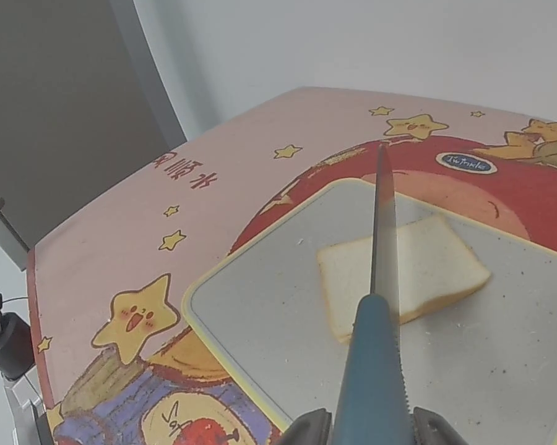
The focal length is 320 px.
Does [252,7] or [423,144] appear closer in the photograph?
[423,144]

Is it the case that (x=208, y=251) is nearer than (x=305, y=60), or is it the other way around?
(x=208, y=251)

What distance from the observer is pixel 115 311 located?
0.277 meters

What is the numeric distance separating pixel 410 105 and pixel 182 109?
105.0 centimetres

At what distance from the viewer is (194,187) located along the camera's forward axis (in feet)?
1.364

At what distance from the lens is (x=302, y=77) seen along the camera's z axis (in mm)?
658

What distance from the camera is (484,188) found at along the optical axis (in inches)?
9.69

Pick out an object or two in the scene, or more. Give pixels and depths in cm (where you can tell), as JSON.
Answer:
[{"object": "blade", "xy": [383, 233]}, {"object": "slice", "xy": [424, 271], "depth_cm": 18.4}]

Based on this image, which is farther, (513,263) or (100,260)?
(100,260)

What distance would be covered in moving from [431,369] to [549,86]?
38.8cm

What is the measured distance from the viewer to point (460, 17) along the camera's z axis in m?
0.342

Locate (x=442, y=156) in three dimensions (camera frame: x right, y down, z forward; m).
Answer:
(0.169, -0.074, 0.307)

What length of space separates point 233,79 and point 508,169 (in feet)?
2.576

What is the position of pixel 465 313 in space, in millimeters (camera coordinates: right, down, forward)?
(108, 53, 161)

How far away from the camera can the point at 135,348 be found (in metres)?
0.234

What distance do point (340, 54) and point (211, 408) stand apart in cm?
57.3

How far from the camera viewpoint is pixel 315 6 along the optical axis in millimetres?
526

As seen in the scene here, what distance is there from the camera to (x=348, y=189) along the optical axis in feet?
0.992
